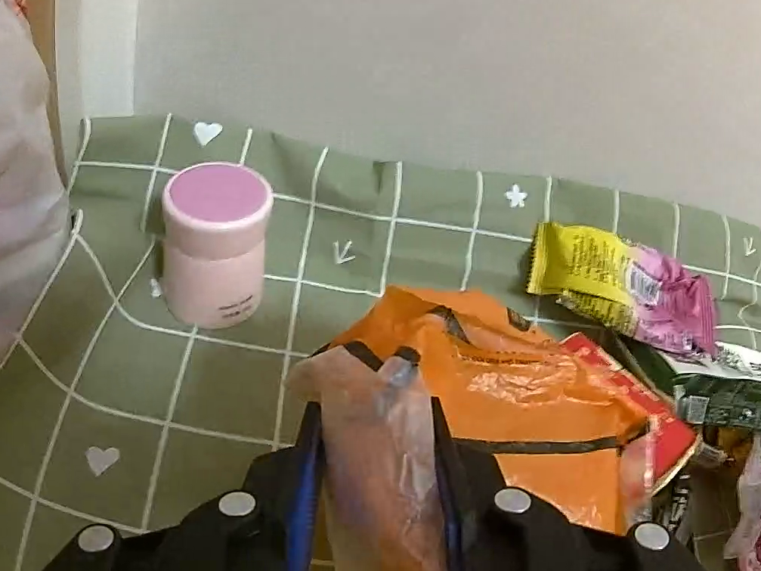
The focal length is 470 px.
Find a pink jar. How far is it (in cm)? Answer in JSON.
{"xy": [215, 244], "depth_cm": 18.5}
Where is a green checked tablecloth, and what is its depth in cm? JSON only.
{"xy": [132, 398], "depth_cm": 18.3}
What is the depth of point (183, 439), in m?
0.179
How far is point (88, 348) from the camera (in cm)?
18.1
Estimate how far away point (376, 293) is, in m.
0.264
